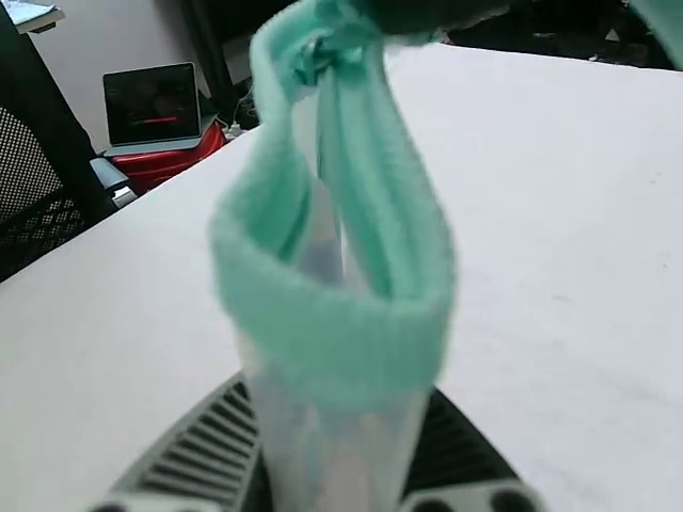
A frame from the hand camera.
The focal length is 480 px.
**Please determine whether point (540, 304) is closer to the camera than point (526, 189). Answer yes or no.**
yes

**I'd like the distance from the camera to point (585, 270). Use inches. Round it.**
about 12 inches

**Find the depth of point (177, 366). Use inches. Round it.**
about 12 inches

